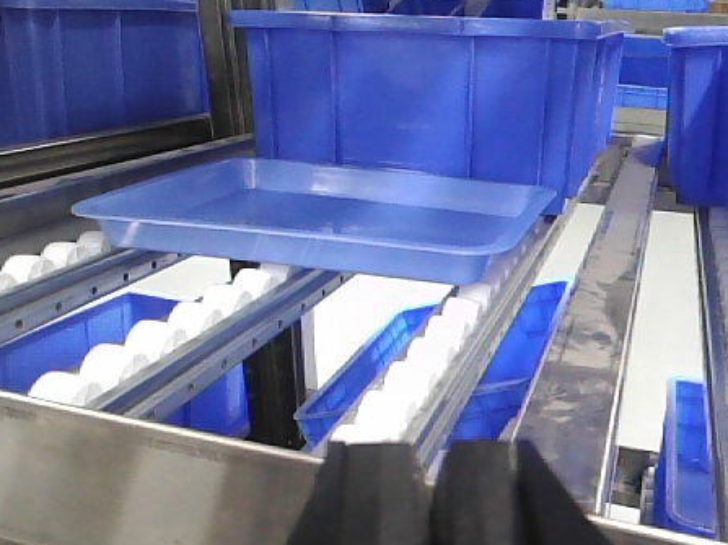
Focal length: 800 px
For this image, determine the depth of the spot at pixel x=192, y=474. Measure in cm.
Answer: 32.5 cm.
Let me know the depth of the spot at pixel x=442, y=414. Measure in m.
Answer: 0.388 m.
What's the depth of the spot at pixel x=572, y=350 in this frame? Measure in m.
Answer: 0.415 m.
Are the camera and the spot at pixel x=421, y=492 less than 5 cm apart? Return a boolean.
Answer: False
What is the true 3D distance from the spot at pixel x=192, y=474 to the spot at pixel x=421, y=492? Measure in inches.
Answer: 9.6 in.
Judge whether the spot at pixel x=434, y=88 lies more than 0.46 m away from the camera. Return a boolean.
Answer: True
